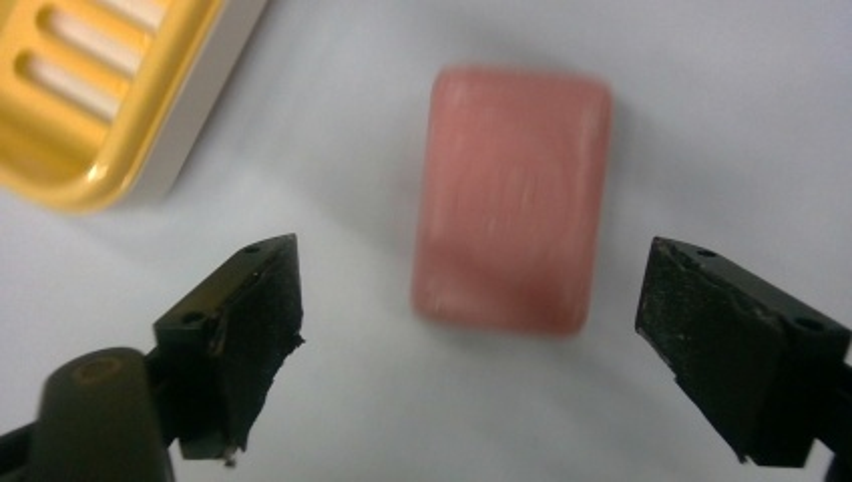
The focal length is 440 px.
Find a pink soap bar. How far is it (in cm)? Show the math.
Position in the image: (519, 123)
Edges: (498, 326), (525, 72)
Size in the image = √((525 − 498)² + (326 − 72)²) = 255 px
True size ≈ 7.2 cm
Depth = focal length × true size ÷ size in the image = 440 × 7.2 ÷ 255 = 12.4 cm
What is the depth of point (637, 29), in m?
0.149
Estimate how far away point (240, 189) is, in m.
0.159
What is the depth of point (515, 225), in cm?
12.3
